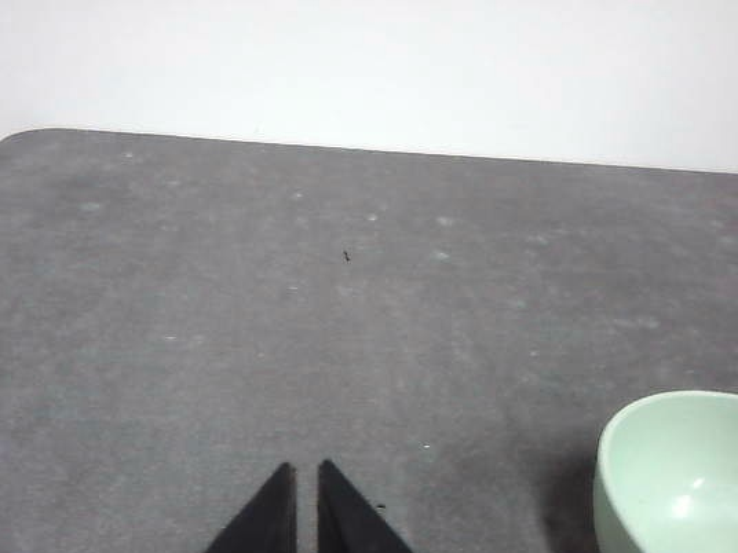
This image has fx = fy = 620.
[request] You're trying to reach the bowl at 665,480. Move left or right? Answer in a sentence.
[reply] For alignment with the bowl at 665,480, the direction of travel is right.
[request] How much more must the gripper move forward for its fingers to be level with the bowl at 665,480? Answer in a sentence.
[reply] Along where the gripper points, the separation between its tips and the bowl at 665,480 is 12.6 cm.
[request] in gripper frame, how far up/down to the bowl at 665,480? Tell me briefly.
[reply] It's 8.5 cm down in the gripper's frame.
